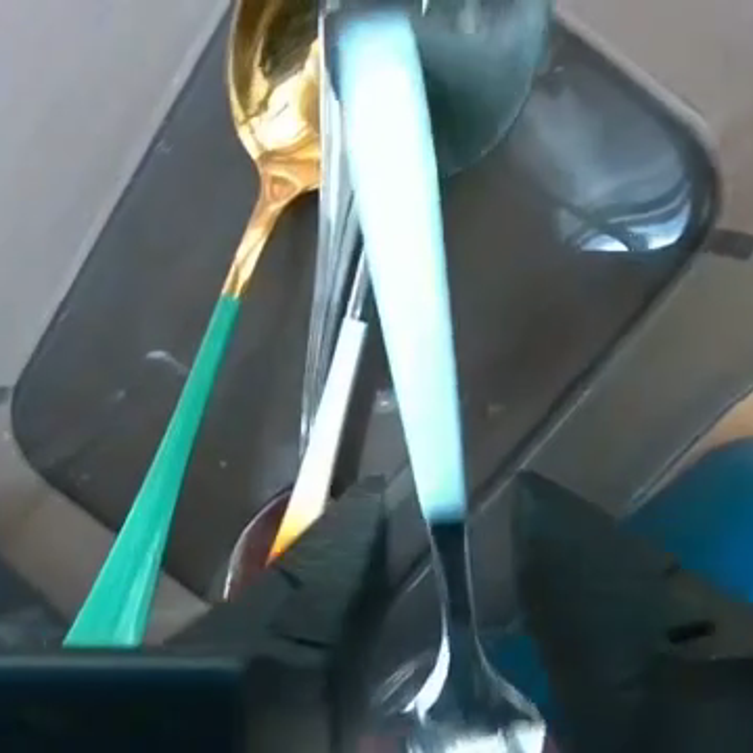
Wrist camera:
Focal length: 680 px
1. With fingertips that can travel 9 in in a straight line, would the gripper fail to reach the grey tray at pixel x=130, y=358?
nope
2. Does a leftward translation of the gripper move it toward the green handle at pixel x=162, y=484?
yep
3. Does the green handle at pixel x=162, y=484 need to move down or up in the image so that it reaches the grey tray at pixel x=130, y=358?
up
